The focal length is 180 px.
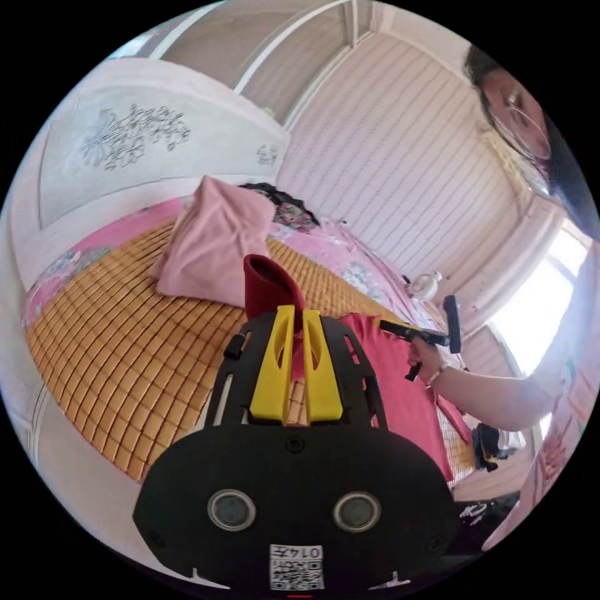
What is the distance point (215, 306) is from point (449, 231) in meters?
2.262

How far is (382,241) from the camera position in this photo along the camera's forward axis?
1.739 metres

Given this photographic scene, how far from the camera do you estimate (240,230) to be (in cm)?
40.2

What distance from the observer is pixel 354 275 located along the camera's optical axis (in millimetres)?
941

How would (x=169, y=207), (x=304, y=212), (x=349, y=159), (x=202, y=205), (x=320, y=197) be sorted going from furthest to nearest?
1. (x=320, y=197)
2. (x=349, y=159)
3. (x=304, y=212)
4. (x=169, y=207)
5. (x=202, y=205)

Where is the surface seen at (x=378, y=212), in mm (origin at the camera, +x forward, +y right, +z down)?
(1554, 789, -968)

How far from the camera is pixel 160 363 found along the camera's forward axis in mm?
238

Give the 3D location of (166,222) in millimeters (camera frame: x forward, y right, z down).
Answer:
(451, -461, -285)

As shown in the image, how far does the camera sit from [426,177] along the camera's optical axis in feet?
3.797

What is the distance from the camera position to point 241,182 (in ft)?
3.233

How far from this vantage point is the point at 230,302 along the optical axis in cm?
37.7

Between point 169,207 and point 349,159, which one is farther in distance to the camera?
point 349,159

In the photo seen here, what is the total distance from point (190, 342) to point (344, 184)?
182.9cm

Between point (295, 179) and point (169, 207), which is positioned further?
point (295, 179)

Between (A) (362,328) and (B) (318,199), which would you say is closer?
(A) (362,328)

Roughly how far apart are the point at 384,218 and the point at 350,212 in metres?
0.357

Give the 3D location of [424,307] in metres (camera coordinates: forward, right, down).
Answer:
(1.386, 1.133, 0.007)

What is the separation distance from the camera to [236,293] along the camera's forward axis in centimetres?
38.0

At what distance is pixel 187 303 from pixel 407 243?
6.792ft

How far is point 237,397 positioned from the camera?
0.209ft

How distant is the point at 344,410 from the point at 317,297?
0.546 metres

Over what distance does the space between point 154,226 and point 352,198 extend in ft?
5.609

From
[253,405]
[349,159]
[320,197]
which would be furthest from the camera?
[320,197]
